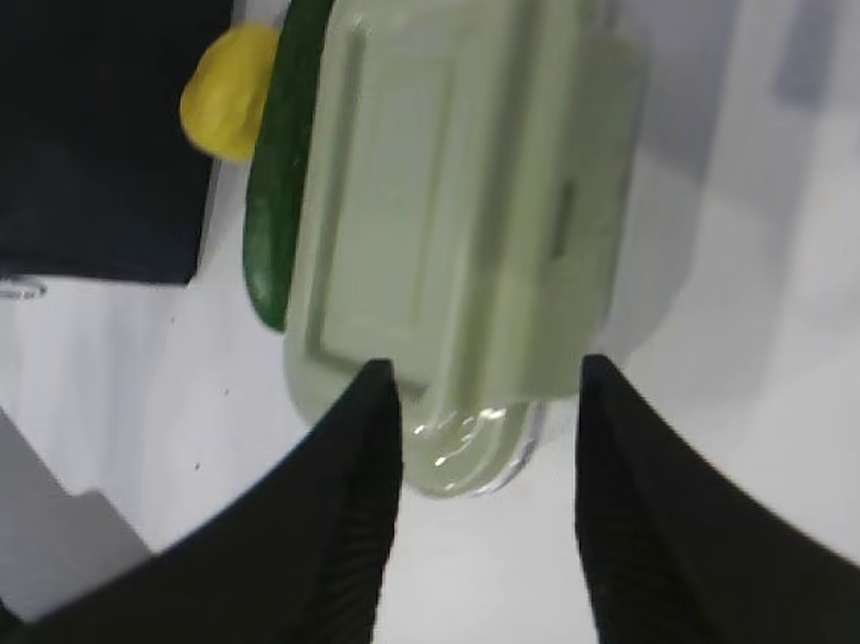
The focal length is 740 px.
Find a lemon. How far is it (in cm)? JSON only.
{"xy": [223, 99], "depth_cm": 33.0}
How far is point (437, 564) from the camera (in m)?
0.26
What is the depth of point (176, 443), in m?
0.43
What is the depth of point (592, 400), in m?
0.10
